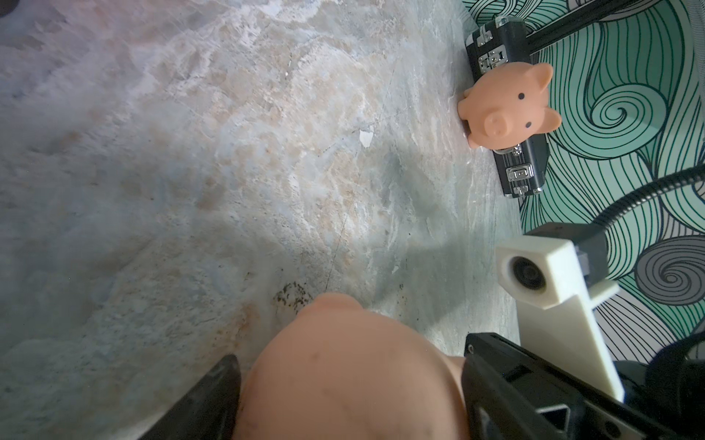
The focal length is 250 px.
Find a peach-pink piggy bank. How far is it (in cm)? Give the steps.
Location: (505, 110)
Opposite edges: (497, 67), (522, 141)
Size in pixels = sqrt((522 - 497)^2 + (141 - 67)^2) = 78 px
Real size ≈ 10.2 cm
Distance = focal length * real size / size in pixels = 250 * 10.2 / 78 = 32.7 cm
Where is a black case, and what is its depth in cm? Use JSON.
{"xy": [495, 44], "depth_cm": 40.6}
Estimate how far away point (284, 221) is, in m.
0.148
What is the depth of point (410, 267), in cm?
23.6
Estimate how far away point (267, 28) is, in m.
0.152
